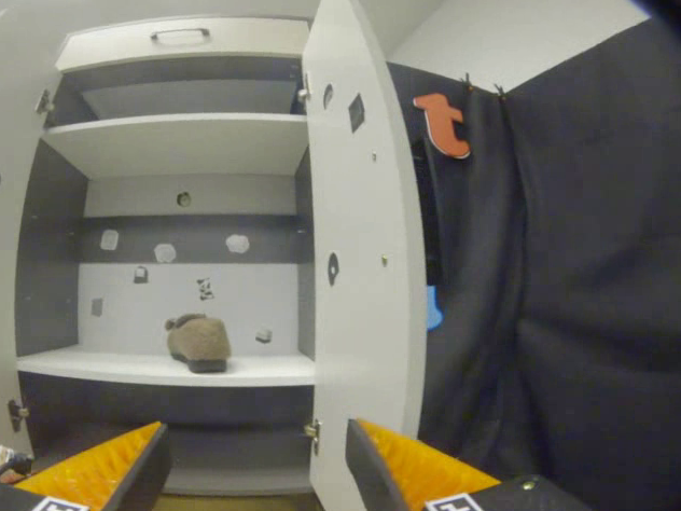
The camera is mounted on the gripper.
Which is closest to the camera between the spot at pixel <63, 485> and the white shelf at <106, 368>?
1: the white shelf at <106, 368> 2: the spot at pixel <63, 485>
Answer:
2
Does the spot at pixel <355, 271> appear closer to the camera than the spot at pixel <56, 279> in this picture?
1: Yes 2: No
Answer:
1
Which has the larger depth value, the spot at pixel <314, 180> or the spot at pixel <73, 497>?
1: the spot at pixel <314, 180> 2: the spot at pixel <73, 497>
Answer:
1
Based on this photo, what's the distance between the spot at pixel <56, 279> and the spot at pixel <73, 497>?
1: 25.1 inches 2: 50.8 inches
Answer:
1
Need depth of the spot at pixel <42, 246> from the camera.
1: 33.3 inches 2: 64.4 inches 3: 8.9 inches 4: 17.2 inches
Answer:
4
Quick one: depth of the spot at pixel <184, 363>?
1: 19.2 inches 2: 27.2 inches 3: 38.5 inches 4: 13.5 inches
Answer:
1
